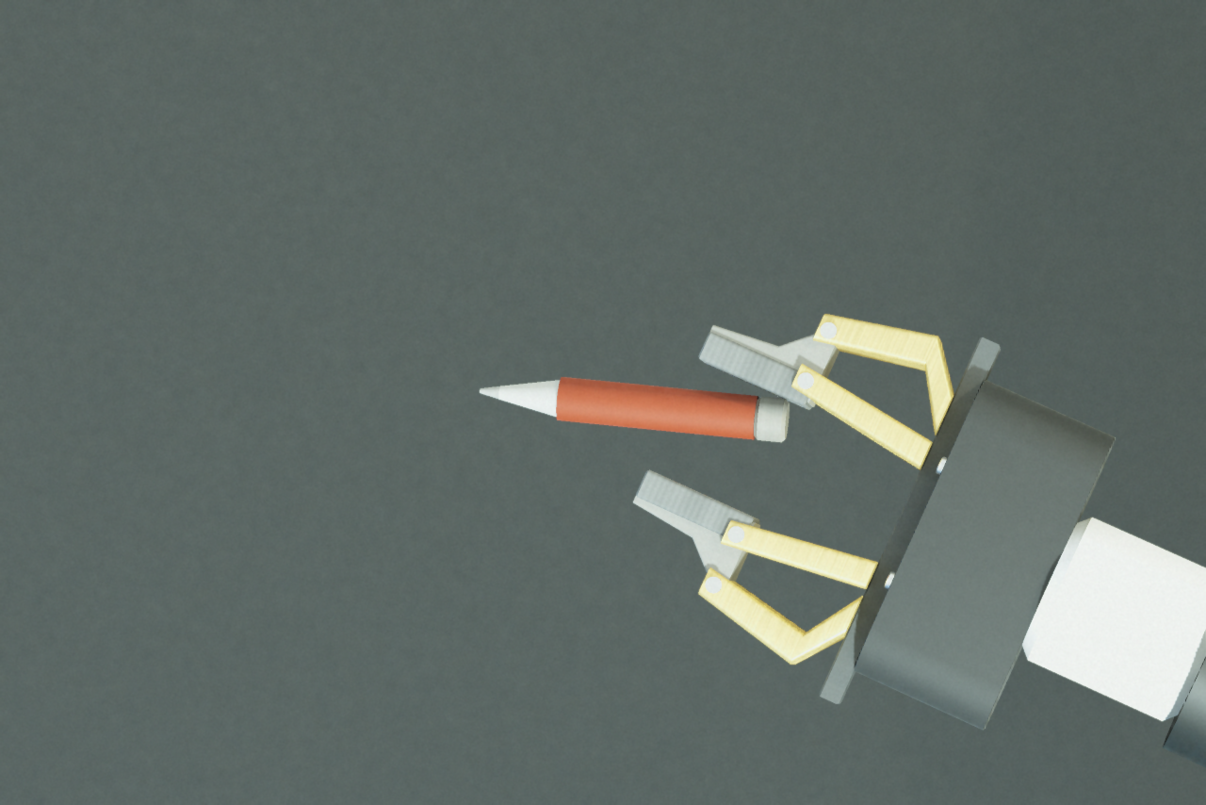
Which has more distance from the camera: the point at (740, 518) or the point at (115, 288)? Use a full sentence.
Of the two, the point at (115, 288) and the point at (740, 518), the farther is the point at (115, 288).

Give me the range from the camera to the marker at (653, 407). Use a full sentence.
The depth at the marker at (653, 407) is 1.07m.

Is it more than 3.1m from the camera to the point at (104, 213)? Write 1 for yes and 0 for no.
0

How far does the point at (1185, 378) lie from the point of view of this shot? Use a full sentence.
From where the picture was taken, the point at (1185, 378) is about 2.19m away.

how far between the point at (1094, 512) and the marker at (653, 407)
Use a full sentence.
Measured point to point, the point at (1094, 512) and the marker at (653, 407) are 1.15m apart.

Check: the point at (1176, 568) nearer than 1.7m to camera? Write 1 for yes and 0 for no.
1

